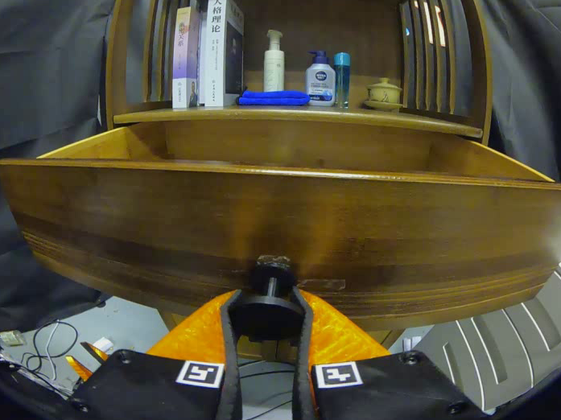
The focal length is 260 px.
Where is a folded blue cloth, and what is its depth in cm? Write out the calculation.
Position in the image: (274, 97)
Endpoints: (238, 98), (310, 98)
Span in the image = 310 - 238 = 72 px
Real span ≈ 13.3 cm
Distance = focal length * real span / span in the image = 260 * 13.3 / 72 = 48.0 cm
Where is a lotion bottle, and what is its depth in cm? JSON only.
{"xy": [320, 79], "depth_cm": 48.0}
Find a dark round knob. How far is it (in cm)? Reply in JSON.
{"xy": [270, 308], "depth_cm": 10.8}
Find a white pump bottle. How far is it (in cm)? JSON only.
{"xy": [274, 62], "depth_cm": 49.1}
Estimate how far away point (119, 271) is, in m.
0.164
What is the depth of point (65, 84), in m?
0.622
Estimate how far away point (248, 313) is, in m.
0.109
